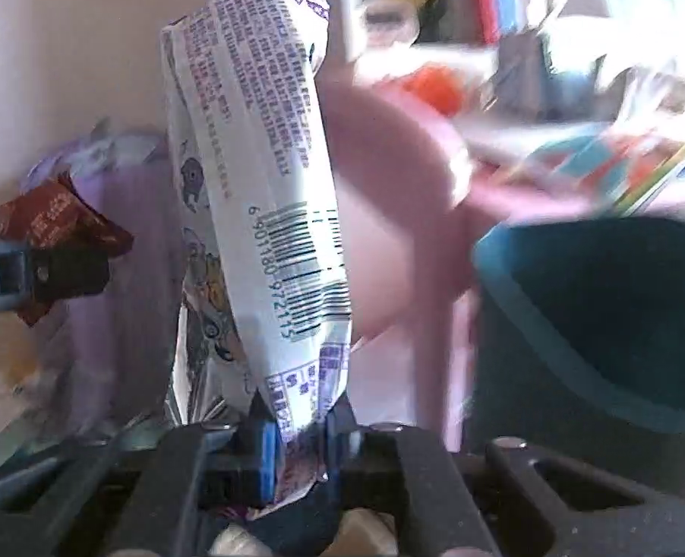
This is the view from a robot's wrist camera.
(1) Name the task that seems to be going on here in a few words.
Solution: Picking up packaging, possibly to throw away
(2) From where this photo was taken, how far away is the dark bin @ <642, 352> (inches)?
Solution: 17.1 in or so.
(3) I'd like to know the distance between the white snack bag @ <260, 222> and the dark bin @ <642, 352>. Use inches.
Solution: About 16.8 in, straight-line.
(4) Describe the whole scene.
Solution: A white wrapper with a barcode and purple printing stands upright in front of the camera, above black gripper parts. A dark teal bin is on the right, and a red wrapper and a purple object are on the left. Behind them are a pink piece of furniture and a blurry, cluttered surface with colorful items.
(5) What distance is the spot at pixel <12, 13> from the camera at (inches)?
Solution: Its depth is about 26.8 in.
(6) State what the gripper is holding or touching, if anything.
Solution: The gripper is holding a white printed wrapper by its lower end.
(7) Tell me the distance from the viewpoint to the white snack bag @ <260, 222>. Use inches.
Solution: It's roughly 4.6 in from the lens.
